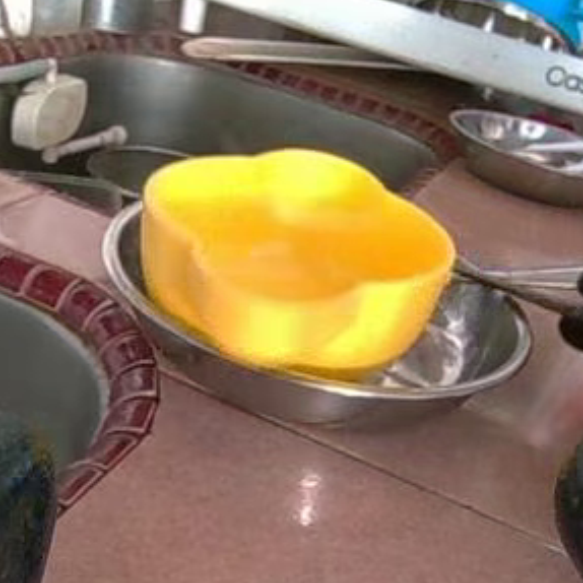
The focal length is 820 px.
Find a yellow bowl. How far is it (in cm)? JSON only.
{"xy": [285, 254], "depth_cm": 31.8}
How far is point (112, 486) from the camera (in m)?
0.238
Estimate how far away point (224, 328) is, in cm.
25.0
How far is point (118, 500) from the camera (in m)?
0.234
